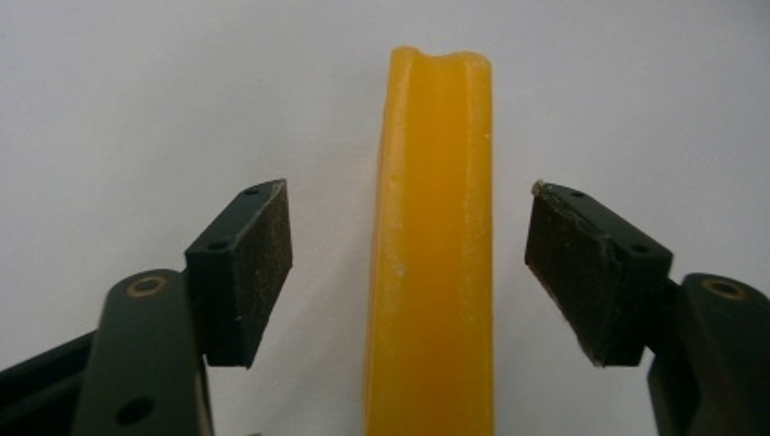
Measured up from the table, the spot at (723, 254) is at 0 mm.
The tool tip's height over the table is 62 mm.
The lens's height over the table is 166 mm.
